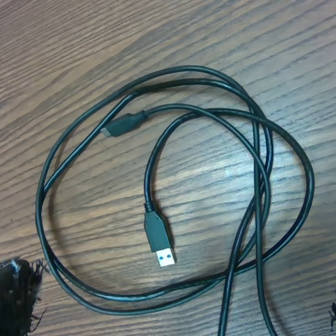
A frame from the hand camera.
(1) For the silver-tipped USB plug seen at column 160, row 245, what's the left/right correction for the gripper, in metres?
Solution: left: 0.023 metres
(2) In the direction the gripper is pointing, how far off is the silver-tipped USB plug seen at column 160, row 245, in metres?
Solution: 0.102 metres
